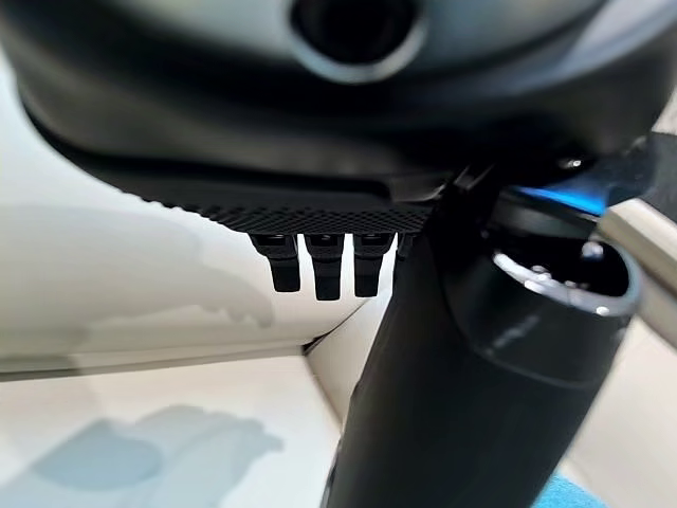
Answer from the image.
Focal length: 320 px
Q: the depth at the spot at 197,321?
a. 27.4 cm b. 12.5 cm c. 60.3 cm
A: a
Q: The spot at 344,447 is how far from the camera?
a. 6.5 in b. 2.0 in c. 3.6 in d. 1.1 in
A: c
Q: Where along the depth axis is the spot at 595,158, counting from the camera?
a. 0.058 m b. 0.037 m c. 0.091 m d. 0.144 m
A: a
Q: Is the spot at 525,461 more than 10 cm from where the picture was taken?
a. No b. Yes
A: a
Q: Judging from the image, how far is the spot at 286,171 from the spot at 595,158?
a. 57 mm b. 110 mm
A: a
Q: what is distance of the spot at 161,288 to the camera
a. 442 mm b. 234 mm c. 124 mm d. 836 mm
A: b
